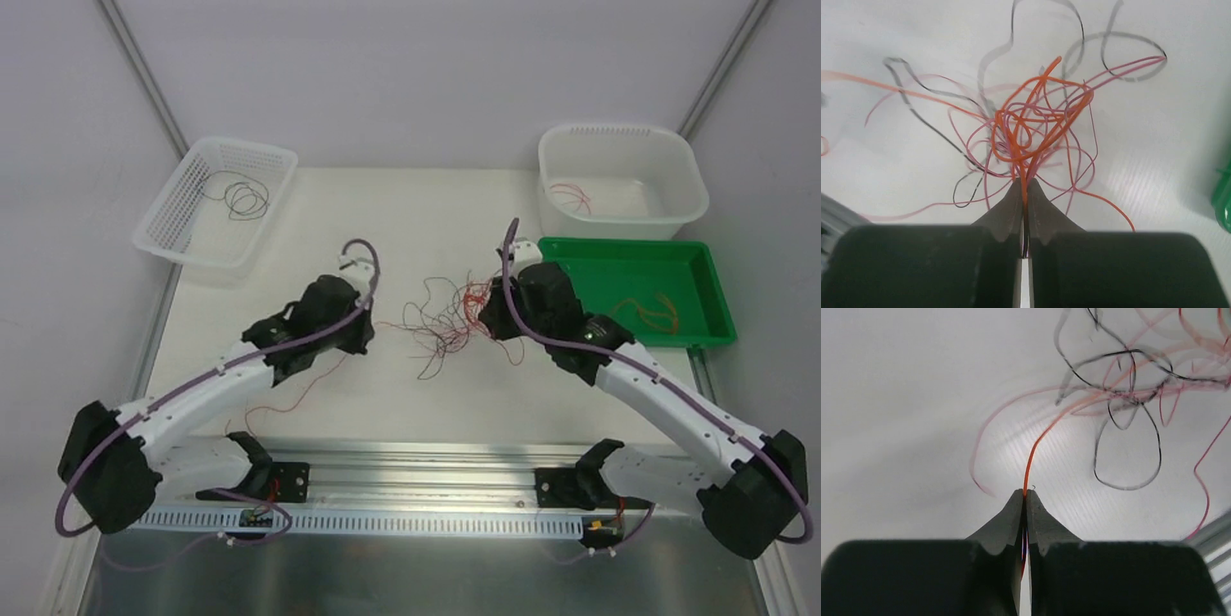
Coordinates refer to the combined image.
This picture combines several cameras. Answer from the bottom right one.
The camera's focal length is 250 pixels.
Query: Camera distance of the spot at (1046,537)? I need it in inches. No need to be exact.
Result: Estimated at 3 inches.
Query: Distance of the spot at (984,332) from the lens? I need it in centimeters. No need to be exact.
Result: The camera is 27 centimeters from the spot at (984,332).
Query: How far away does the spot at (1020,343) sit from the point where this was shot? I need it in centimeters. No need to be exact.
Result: It's roughly 27 centimeters from the lens.
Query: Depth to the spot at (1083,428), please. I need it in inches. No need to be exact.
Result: 11 inches from the camera.
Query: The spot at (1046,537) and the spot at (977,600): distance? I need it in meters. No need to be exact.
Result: ~0.05 meters
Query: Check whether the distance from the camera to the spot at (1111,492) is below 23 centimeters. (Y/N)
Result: N
